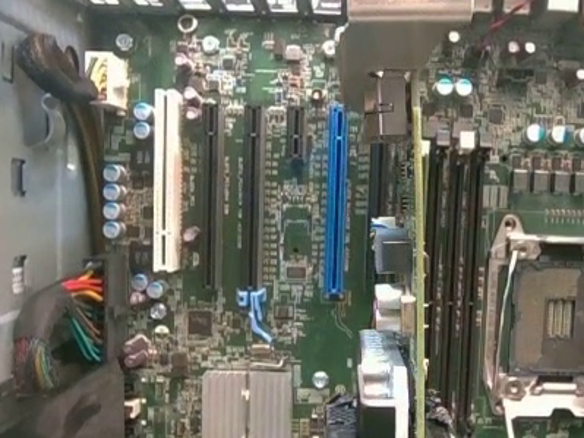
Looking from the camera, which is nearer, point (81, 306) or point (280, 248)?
point (81, 306)

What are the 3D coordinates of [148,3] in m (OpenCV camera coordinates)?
(-0.065, -0.099, 0.278)

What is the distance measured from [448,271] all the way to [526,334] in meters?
0.052

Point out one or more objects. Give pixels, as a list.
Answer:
- gpu [387, 372]

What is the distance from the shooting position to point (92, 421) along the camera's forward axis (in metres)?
0.243

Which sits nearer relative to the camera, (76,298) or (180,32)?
(76,298)

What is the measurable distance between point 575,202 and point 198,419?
222 mm

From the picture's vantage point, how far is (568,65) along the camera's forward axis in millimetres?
274

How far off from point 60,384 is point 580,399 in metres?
0.240

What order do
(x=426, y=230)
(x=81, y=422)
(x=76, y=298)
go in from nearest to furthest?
1. (x=81, y=422)
2. (x=76, y=298)
3. (x=426, y=230)

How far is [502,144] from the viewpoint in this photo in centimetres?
28.0

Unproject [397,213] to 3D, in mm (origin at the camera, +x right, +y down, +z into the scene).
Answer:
(53, -3, 286)

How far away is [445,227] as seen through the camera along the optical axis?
0.282 metres

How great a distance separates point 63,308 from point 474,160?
194 millimetres

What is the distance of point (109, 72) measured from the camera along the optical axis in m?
0.274

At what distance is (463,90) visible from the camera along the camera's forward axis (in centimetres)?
27.3

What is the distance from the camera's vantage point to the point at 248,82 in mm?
290

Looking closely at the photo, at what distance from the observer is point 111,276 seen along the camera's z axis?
27.9 cm
